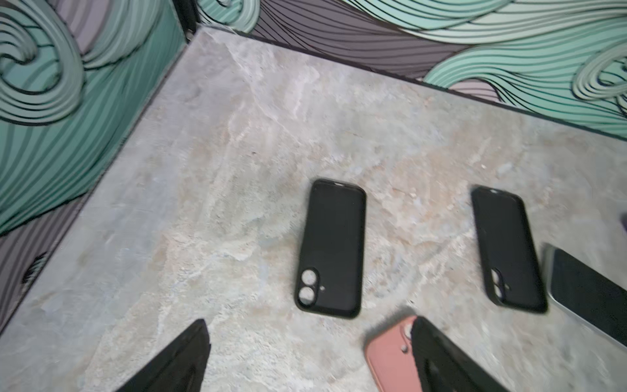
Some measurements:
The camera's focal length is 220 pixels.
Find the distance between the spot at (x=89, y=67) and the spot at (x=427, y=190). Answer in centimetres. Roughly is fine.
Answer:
47 cm.
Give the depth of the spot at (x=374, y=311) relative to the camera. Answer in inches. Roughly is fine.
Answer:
10 in.
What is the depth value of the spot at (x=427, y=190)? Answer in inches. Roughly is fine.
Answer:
12 in.
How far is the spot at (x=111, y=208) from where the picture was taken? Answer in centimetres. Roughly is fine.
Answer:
26 cm.
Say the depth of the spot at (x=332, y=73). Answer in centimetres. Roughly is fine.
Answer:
38 cm.
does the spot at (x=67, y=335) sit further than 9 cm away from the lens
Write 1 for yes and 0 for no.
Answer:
1
